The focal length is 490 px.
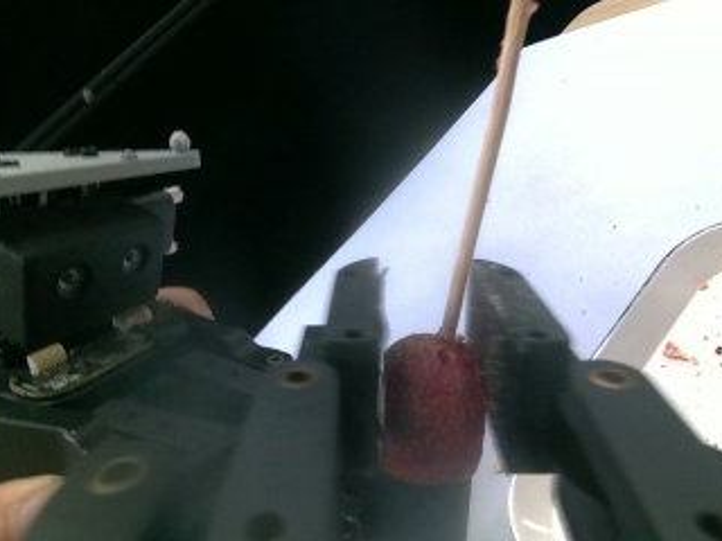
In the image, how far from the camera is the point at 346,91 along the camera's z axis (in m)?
1.215

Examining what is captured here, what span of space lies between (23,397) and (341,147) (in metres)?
1.161

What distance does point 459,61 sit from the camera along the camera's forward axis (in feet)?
4.273

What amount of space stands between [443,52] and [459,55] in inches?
1.87

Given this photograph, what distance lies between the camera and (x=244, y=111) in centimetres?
114.1

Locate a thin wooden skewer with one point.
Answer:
(481, 170)

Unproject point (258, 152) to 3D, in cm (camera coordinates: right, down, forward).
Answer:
(-24.1, -28.0, 116.6)

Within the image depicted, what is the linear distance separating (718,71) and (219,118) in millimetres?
1026

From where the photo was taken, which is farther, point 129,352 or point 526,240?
point 526,240

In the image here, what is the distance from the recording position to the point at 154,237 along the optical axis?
0.141 m

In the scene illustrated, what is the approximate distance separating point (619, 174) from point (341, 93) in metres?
1.034

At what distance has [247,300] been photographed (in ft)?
3.990

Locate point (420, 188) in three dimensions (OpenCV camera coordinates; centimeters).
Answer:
(5.6, -7.6, 45.3)

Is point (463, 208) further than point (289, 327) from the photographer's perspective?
No

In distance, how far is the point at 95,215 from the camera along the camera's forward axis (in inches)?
5.05

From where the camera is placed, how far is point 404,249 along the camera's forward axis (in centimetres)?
39.0

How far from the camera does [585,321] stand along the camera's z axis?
0.219 m

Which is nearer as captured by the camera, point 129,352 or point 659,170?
point 129,352
